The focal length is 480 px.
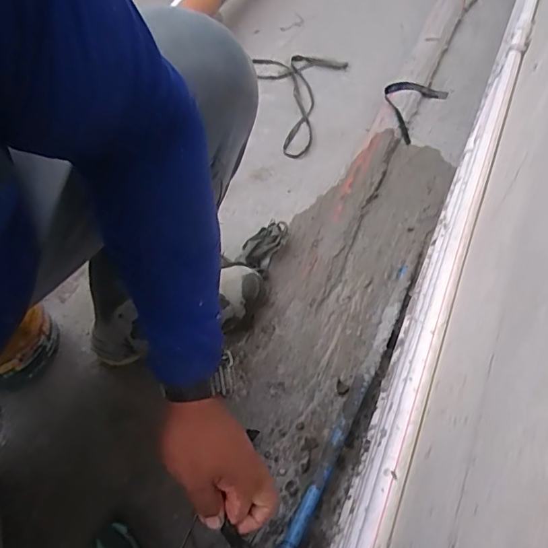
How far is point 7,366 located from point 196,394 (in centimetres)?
42.9

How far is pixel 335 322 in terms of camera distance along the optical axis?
829 millimetres

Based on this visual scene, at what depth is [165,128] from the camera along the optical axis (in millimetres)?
334

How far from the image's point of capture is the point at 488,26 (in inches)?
52.17

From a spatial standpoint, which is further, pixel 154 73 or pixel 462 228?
pixel 462 228

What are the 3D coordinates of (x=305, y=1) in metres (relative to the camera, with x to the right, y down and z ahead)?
(0.089, -0.770, 1.371)

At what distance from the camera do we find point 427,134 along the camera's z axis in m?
1.095

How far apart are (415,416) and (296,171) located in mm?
682

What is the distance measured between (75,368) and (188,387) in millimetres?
436

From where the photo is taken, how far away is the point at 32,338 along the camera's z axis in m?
0.718

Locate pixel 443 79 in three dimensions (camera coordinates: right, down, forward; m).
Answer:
(0.428, -0.491, 1.221)

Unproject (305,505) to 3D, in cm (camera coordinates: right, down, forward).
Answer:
(4.0, 28.8, 60.5)

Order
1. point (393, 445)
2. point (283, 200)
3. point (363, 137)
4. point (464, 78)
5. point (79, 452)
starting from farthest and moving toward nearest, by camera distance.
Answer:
point (464, 78), point (363, 137), point (283, 200), point (79, 452), point (393, 445)

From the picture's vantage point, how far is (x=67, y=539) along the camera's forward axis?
63.4 centimetres

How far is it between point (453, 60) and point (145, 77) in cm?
122.8

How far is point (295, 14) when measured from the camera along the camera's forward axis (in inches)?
52.76

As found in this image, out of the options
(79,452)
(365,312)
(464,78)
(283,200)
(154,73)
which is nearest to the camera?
(154,73)

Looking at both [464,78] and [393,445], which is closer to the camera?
[393,445]

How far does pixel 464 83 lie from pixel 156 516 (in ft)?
3.845

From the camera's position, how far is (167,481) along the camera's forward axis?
669 mm

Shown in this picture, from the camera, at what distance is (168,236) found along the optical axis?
37.9cm

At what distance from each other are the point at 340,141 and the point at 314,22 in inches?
17.97

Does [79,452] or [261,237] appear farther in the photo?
[261,237]
